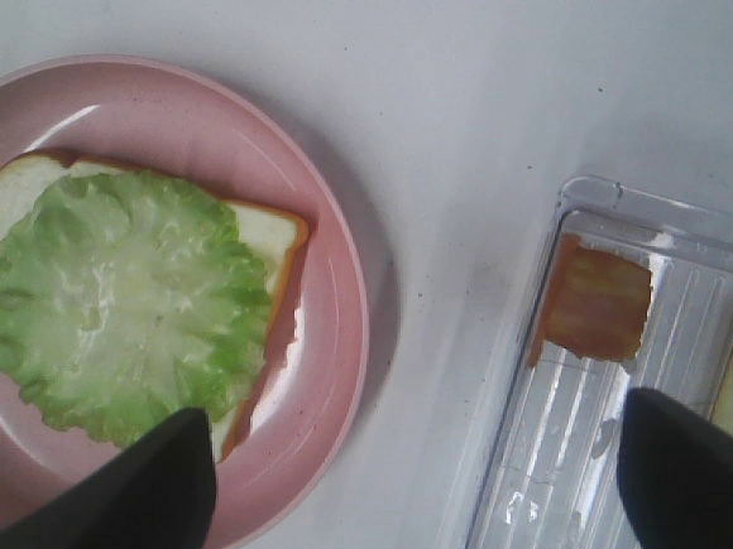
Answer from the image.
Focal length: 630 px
What about the pink plate seen at (144,112), within 98 millimeters of the jaw tips? (Y/N)
N

